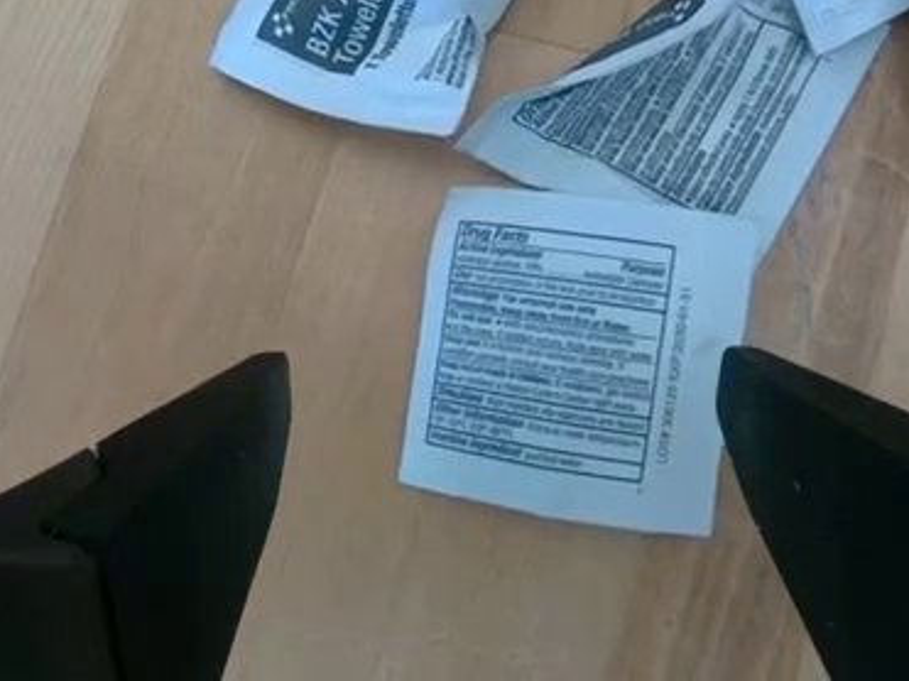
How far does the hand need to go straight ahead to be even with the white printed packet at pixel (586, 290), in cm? 1.8 cm
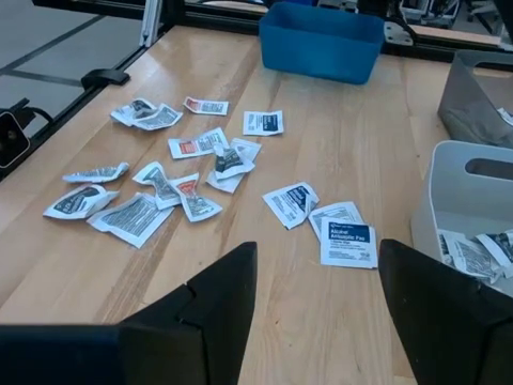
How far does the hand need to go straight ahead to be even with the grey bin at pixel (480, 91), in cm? 29.0 cm
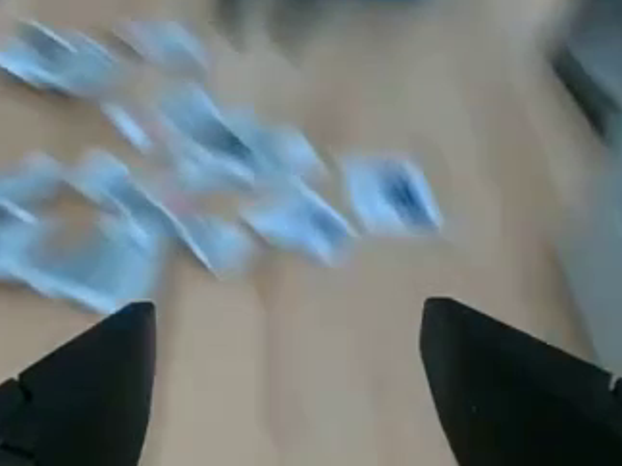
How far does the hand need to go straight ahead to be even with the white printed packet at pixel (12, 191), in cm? 20.9 cm
